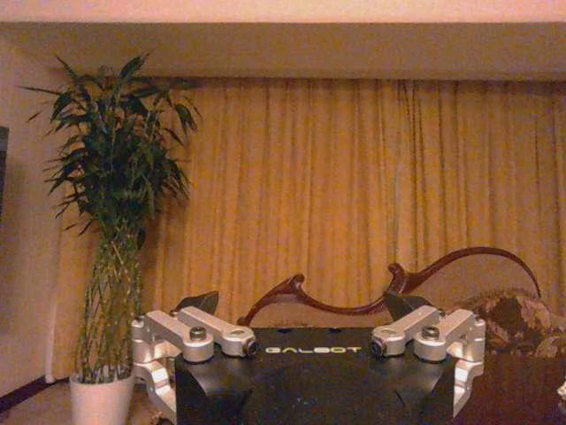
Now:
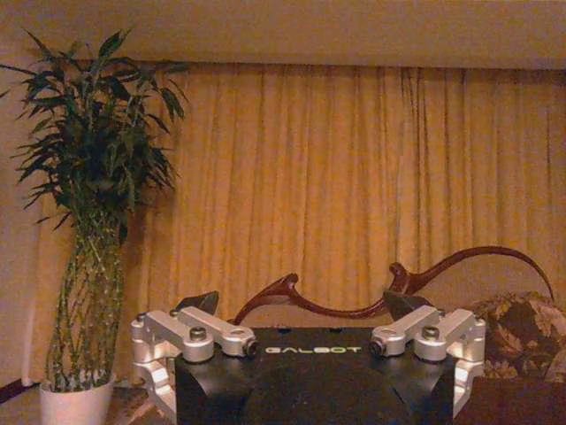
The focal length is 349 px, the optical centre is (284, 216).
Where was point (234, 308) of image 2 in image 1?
[244, 307]
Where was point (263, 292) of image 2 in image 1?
[271, 292]
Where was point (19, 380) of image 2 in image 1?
[43, 376]
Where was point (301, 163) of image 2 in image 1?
[304, 170]
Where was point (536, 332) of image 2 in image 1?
[522, 324]
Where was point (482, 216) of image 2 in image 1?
[475, 219]
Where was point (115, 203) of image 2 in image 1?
[136, 210]
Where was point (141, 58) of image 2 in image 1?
[157, 77]
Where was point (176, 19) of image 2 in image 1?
[189, 40]
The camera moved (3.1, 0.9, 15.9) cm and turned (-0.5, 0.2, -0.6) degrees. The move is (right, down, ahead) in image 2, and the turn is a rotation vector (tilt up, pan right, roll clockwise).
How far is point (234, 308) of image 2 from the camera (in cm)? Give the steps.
In image 1: (244, 307)
Lens distortion: small
With the camera's turn undone = (244, 307) rotated by (0.5, -0.2, 0.6) degrees = (242, 303)
Parallax in x = 242 - 234 = 8 px, too small to triangulate
Depth: about 237.0 cm
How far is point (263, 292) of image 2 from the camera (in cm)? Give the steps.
In image 1: (271, 292)
Lens distortion: small
With the camera's turn undone = (271, 292) rotated by (0.5, -0.2, 0.6) degrees = (269, 289)
Parallax in x = 269 - 263 = 6 px, too small to triangulate
Depth: about 185.5 cm
